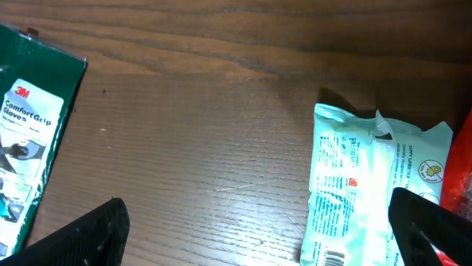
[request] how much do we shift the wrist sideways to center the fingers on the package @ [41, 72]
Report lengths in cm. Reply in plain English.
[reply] Compared with the fingertips, the package @ [41, 72] sits off to the side by 20.3 cm to the left.
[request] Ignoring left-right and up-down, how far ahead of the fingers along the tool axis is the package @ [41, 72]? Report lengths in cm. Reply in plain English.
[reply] Along the tool axis, the package @ [41, 72] sits beyond the tool tip by 17.0 cm.
